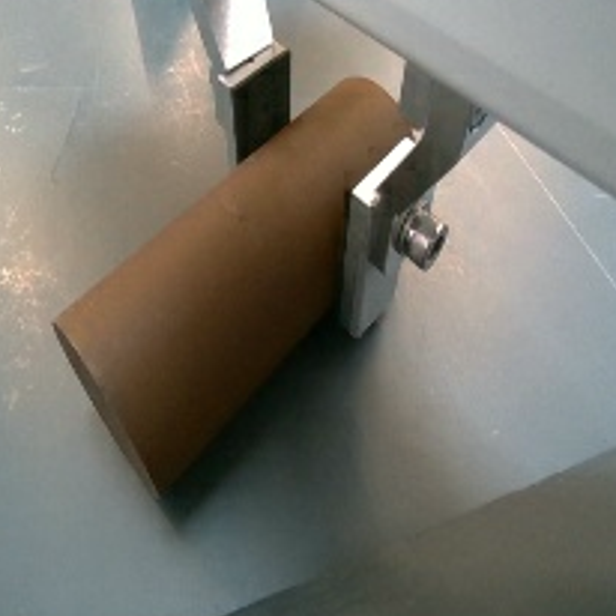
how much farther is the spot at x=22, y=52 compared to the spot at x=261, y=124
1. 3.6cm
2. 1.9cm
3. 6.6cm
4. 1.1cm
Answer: 3. 6.6cm
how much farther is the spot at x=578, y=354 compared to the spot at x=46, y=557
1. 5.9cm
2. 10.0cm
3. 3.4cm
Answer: 3. 3.4cm
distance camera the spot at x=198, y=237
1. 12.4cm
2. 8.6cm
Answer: 1. 12.4cm
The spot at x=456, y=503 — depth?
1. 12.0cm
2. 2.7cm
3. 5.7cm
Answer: 1. 12.0cm
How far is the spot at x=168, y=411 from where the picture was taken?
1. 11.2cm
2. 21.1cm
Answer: 1. 11.2cm
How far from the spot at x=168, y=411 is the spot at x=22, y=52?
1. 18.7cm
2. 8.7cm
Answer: 1. 18.7cm
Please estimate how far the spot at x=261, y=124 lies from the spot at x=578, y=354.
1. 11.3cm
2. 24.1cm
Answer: 1. 11.3cm
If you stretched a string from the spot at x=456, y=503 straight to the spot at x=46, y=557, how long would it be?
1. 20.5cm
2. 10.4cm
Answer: 2. 10.4cm
